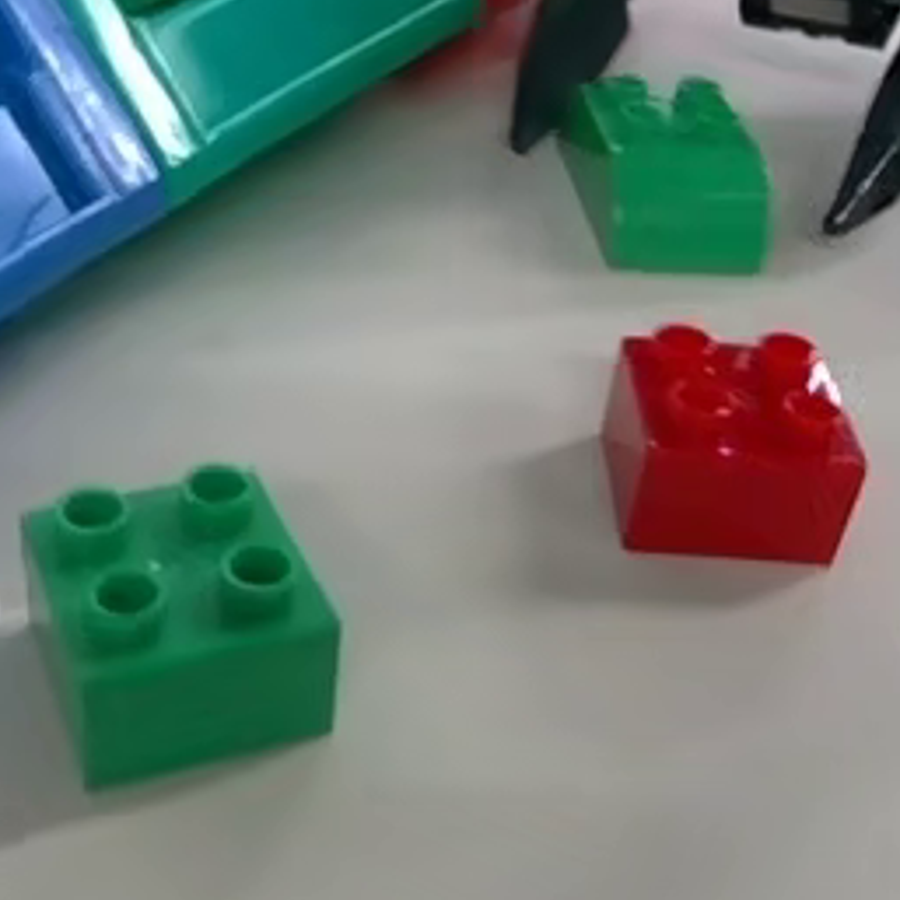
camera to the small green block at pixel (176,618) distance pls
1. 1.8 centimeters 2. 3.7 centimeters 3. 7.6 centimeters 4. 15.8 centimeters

4.

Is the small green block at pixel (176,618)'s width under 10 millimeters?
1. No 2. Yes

1.

